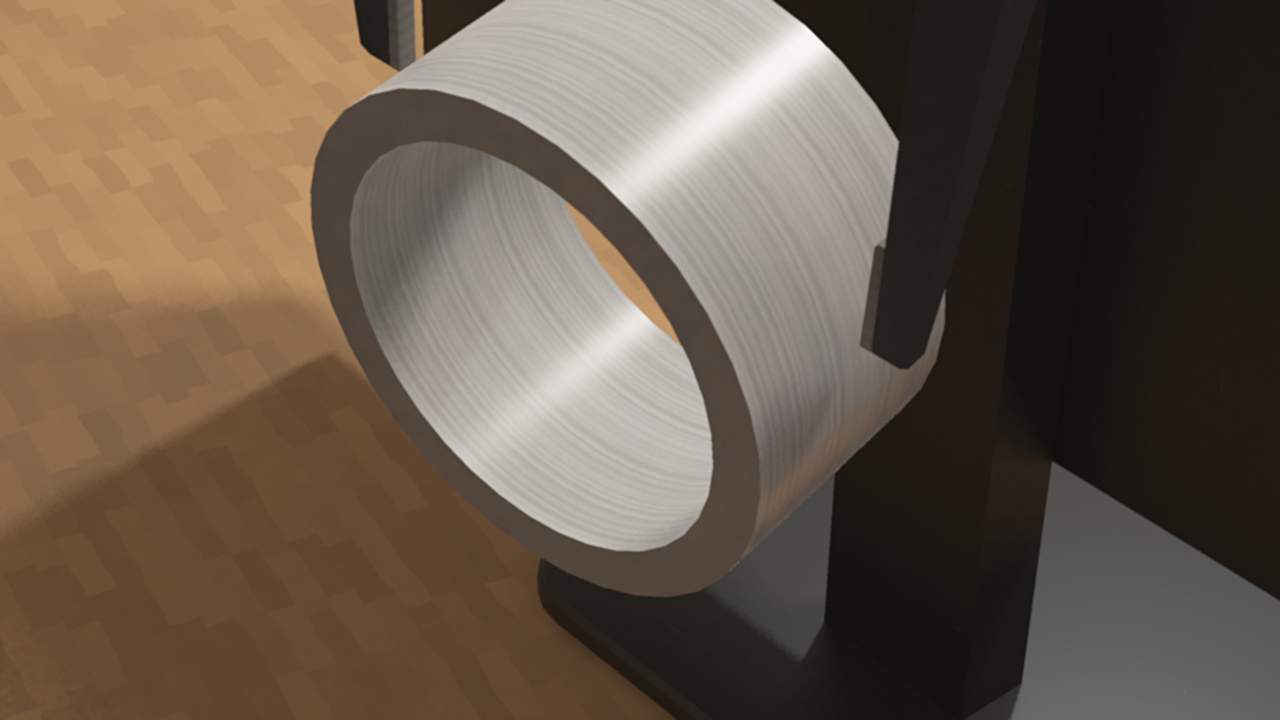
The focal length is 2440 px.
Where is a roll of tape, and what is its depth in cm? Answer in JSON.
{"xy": [544, 336], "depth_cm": 43.1}
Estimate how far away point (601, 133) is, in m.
0.351
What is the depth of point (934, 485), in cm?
64.8
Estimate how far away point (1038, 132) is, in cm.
57.4
